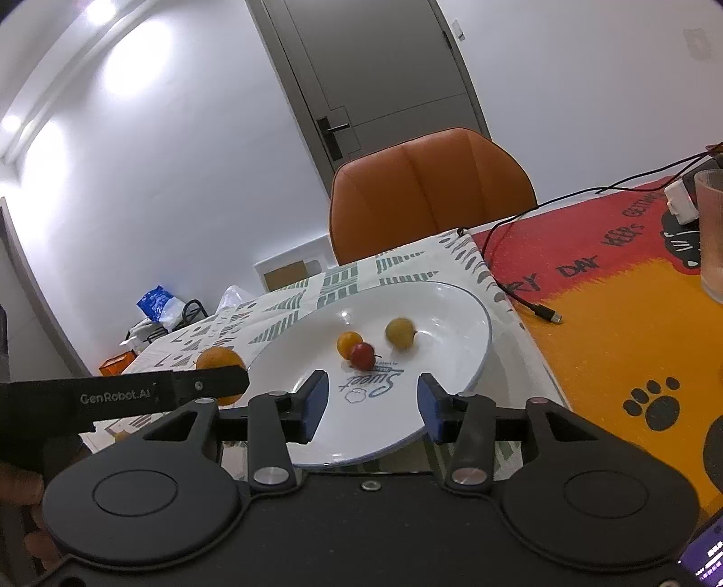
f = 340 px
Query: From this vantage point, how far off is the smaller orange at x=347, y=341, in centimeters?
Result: 28.1 centimeters
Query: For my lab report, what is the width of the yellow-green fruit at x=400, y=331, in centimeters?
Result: 2.7 centimeters
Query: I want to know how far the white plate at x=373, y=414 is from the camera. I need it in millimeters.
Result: 232 millimeters
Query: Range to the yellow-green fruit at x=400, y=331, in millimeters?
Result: 280 millimeters
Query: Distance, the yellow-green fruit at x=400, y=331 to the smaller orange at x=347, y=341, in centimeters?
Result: 4.5 centimeters
